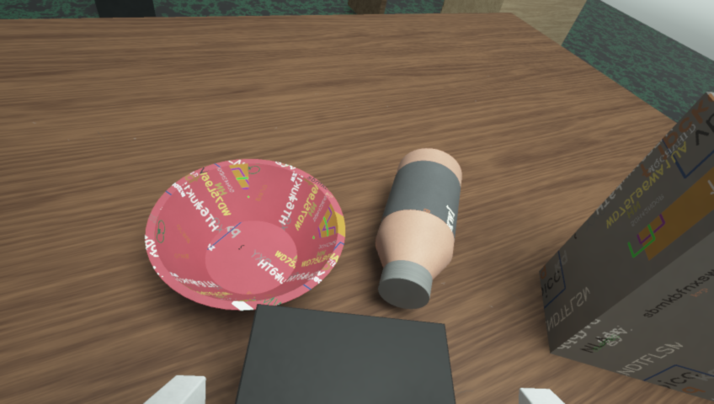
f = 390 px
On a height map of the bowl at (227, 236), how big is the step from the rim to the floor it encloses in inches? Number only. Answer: 1.3
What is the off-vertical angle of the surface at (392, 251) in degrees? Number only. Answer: 33
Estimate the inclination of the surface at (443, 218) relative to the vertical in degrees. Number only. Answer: 63
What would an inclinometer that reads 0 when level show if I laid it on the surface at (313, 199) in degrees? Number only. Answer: 57
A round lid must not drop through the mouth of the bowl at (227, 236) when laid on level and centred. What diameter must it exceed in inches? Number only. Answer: 4.0
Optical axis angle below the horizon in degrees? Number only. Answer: 46
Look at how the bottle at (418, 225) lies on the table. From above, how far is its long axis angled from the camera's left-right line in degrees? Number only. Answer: 75
